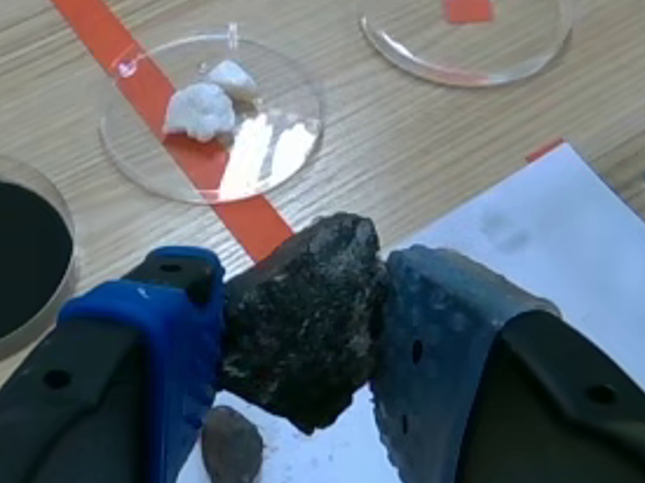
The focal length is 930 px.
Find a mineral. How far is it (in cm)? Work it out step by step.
Pixel: (310, 308)
Edges: (226, 314), (380, 327)
Size in the image = sqrt((380 - 226)^2 + (327 - 314)^2) = 155 px
Actual size: about 2.4 cm
Distance from the camera = focal length * actual size / size in the image = 930 * 2.4 / 155 = 14.4 cm
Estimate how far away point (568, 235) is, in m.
0.333
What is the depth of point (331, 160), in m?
0.356
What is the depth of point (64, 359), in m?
0.107
